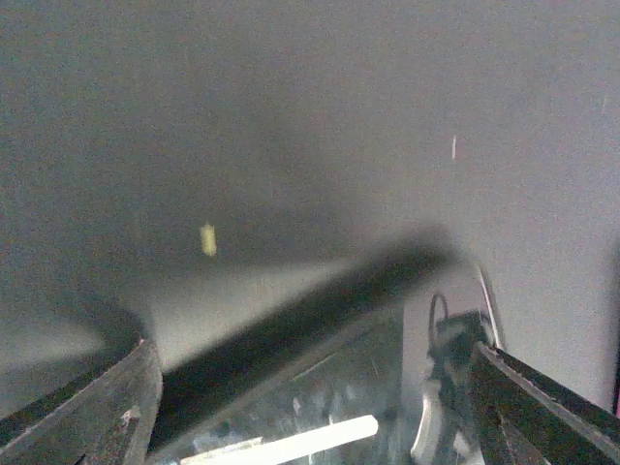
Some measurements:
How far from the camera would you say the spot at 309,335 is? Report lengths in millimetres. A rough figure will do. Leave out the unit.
113
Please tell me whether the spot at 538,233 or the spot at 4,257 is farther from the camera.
spot at 538,233
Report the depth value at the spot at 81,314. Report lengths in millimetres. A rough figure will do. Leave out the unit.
88
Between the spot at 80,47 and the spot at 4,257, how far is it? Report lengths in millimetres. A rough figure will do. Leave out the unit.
47
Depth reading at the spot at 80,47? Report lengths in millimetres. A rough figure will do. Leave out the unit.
80
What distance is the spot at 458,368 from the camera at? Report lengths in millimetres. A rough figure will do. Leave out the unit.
140
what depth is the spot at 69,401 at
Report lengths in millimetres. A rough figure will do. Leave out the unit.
64
